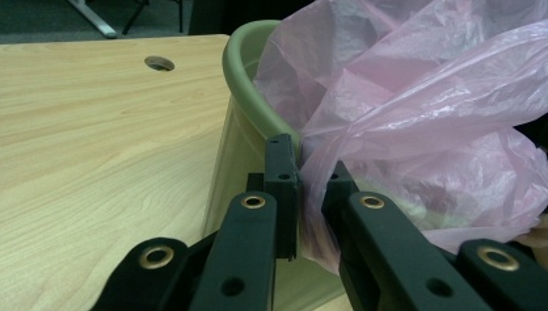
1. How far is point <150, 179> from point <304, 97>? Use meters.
0.233 m
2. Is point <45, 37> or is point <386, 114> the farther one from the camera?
Point <45, 37>
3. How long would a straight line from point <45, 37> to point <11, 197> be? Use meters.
1.641 m
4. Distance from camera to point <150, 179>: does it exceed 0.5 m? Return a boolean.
False
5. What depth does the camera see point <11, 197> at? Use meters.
0.248 m
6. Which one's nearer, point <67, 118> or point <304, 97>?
Point <304, 97>
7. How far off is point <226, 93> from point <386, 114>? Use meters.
0.429 m
